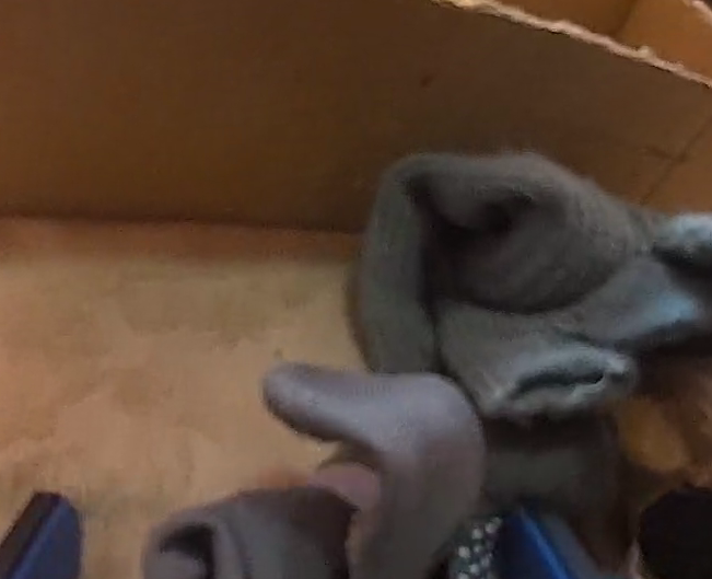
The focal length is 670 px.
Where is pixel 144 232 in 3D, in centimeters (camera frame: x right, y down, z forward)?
(-4.7, -1.3, 14.3)

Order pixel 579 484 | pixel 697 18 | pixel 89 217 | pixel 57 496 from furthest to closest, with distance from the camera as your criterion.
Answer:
pixel 697 18 > pixel 89 217 > pixel 579 484 > pixel 57 496

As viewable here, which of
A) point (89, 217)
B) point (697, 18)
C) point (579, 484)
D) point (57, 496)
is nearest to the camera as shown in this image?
point (57, 496)

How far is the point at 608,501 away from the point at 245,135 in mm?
103

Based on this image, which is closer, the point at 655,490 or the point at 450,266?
the point at 655,490

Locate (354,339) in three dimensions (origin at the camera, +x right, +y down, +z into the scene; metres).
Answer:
(0.000, 0.011, 0.148)

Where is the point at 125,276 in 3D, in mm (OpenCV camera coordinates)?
(-48, -3, 135)

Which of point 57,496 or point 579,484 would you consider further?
point 579,484

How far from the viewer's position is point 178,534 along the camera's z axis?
9.2 cm

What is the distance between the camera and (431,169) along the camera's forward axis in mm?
134

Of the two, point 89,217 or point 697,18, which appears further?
point 697,18

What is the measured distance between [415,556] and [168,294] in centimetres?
7.5

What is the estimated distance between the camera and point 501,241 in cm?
13.3

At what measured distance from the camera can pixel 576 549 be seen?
0.310ft

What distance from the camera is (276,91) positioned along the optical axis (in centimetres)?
12.3

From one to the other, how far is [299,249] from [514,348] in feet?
0.195

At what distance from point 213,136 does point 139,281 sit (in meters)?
0.034

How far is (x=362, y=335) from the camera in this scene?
5.77 inches

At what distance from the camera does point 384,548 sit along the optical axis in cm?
9.0

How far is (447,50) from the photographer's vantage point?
0.407 ft

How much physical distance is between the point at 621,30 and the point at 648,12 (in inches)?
0.65

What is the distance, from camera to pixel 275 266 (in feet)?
0.498

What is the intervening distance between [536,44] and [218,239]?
0.082 m
